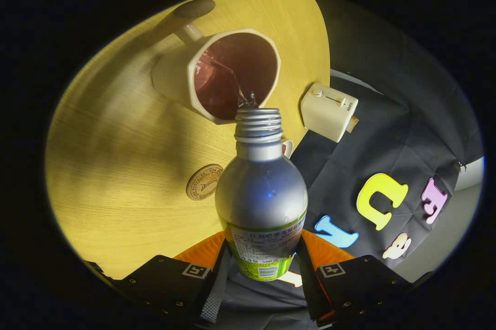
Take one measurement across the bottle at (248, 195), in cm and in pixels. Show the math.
Actual span ≈ 5.6 cm
Endpoints: (215, 195), (307, 195)
Apparent span = 307 − 215 = 92 px
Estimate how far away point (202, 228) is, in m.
0.35
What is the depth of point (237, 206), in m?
0.08
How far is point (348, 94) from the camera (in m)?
0.69
